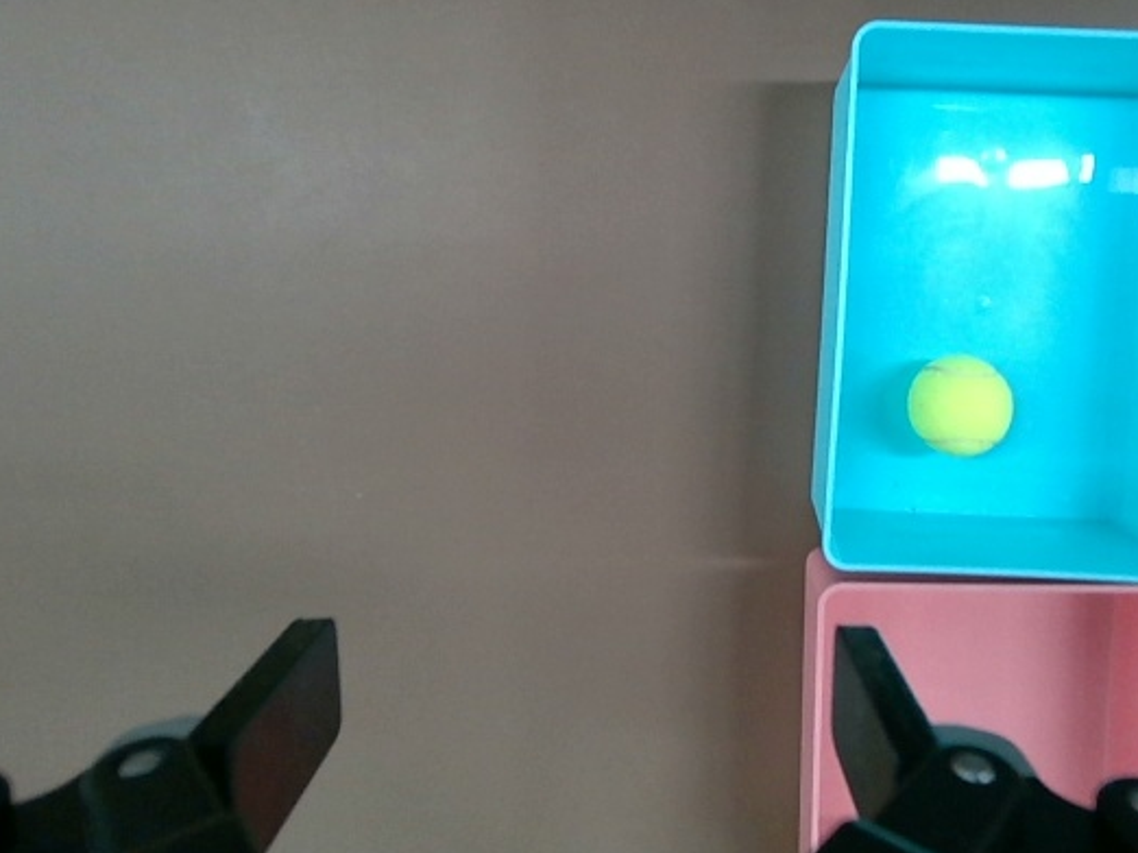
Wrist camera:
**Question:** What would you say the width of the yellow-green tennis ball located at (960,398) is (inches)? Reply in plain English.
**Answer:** Side to side, the width of the yellow-green tennis ball located at (960,398) is about 2.5in.

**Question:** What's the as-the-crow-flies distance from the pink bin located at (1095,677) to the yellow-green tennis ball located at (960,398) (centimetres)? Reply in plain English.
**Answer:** Measured in 3D, the distance from the pink bin located at (1095,677) to the yellow-green tennis ball located at (960,398) is 24.9cm.

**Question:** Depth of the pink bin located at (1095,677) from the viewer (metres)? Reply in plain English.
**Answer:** From the viewpoint of this photo, the pink bin located at (1095,677) is 0.599m away.

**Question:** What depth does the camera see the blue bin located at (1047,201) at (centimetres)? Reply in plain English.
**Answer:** The distance from the camera to the blue bin located at (1047,201) is 58.1cm.

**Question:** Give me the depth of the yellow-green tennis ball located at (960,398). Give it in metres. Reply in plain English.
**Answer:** In this image, the depth of the yellow-green tennis ball located at (960,398) is roughly 0.531m.

